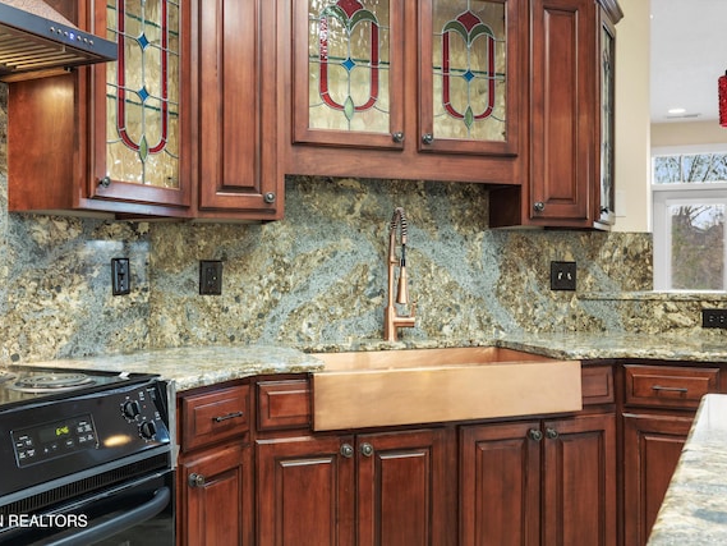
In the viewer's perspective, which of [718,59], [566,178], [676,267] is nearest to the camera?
[566,178]

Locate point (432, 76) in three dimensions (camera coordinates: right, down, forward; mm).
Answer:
(247, -703, 2700)

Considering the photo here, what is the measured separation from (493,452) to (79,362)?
1.29m

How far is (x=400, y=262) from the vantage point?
2912mm

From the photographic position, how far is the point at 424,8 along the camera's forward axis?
2675mm

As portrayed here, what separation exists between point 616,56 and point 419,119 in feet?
4.07

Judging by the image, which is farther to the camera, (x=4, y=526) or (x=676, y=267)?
(x=676, y=267)

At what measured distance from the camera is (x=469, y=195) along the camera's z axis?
3.08m

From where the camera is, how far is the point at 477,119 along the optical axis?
2784 mm

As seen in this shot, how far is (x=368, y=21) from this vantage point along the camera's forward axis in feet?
8.66

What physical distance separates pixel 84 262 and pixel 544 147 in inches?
65.7

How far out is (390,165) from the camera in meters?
2.68

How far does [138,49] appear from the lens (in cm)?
220

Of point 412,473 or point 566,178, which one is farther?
point 566,178

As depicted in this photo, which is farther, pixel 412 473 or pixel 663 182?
pixel 663 182

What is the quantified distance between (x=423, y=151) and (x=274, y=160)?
1.82ft

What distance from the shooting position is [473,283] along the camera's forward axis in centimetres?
309

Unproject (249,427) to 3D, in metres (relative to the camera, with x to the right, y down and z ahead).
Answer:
(-0.32, 0.44, 2.16)

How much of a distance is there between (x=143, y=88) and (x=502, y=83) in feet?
4.30

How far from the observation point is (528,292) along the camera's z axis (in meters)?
3.16

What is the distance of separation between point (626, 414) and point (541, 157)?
0.98 meters

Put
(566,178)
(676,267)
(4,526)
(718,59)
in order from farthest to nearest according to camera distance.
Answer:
(676,267) > (718,59) > (566,178) > (4,526)

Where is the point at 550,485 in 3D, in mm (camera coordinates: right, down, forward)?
(610, 693, 2461)
